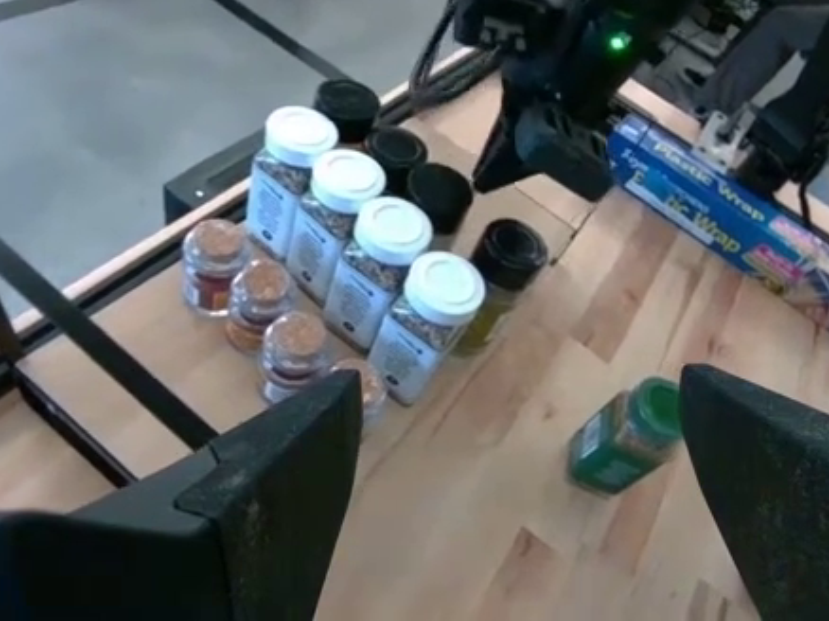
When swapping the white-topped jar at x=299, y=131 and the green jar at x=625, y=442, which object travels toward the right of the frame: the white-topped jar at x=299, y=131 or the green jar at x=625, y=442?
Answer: the white-topped jar
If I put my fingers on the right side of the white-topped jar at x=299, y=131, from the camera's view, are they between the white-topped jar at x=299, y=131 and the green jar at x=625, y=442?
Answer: yes
